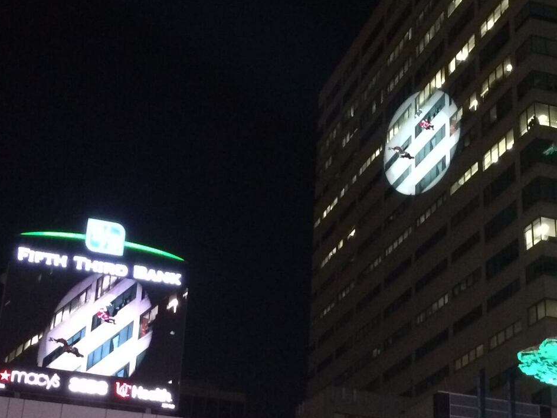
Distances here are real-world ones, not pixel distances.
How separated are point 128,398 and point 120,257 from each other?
9.54m

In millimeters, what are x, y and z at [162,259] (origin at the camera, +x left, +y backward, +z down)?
(7306, -64942, 3189)

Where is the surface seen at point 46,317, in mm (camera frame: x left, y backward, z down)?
(13539, -60153, 6325)

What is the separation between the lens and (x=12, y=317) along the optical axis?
195ft

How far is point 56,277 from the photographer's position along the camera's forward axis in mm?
62057

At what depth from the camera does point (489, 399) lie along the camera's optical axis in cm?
6326

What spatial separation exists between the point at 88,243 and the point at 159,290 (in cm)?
541

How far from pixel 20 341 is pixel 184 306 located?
1006cm

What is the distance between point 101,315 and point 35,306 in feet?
12.6

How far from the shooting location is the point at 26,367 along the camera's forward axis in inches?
2234

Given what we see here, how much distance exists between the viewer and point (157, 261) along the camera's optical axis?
212 feet

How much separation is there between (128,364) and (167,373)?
2.31 m

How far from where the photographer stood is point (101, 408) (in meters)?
57.7

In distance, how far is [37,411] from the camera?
56.1 meters

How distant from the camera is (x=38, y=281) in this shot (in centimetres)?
6148

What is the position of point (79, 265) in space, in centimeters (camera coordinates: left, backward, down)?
(1205, -6245, 346)

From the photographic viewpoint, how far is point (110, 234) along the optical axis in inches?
2569

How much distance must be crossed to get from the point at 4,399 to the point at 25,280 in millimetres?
8070
